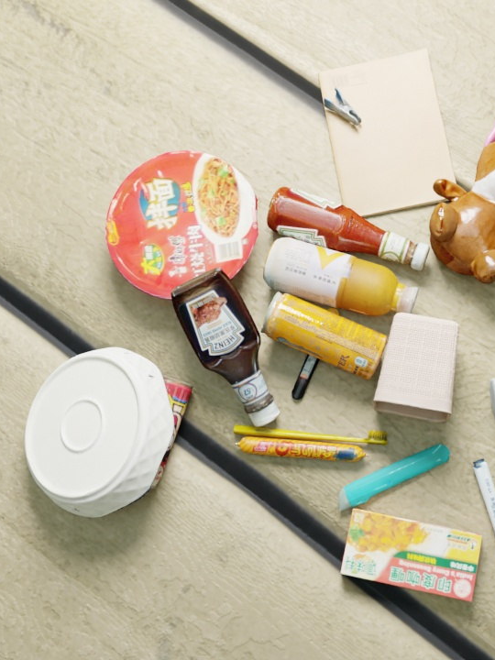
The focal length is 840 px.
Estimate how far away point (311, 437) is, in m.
1.02
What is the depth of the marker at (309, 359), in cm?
105.2
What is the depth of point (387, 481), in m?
1.01
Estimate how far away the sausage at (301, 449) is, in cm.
102.7
